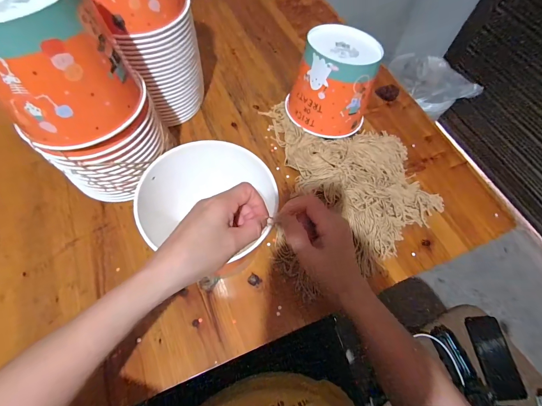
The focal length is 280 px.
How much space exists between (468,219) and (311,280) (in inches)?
12.08

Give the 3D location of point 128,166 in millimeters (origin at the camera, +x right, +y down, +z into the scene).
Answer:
(-205, -52, 410)

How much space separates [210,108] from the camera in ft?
1.91

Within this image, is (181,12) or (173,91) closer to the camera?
(181,12)

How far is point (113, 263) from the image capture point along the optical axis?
423 mm

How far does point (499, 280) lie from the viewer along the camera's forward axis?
110.5 centimetres

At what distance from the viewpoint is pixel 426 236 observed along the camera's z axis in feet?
1.53

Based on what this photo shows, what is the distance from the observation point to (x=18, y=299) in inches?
15.64

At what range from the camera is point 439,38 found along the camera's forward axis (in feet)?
3.75

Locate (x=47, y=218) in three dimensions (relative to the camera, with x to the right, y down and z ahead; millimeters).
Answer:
(-352, 25, 449)

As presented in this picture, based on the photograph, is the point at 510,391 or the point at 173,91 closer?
the point at 173,91

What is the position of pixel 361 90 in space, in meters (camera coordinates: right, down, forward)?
(0.153, -0.191, 0.471)

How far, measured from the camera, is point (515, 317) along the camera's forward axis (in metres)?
1.07

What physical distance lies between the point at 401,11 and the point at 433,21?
0.17 metres

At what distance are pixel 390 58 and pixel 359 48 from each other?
0.85 meters

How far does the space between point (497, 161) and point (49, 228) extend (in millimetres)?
1653

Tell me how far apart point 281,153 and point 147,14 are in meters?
0.29

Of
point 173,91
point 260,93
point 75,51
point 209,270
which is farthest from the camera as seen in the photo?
point 260,93

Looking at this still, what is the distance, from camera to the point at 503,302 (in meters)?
1.08

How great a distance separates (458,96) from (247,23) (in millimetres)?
909

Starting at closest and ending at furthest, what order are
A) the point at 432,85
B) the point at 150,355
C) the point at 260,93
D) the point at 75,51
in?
the point at 75,51 < the point at 150,355 < the point at 260,93 < the point at 432,85

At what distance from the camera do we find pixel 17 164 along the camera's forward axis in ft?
1.57

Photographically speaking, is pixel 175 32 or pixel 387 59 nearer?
pixel 175 32
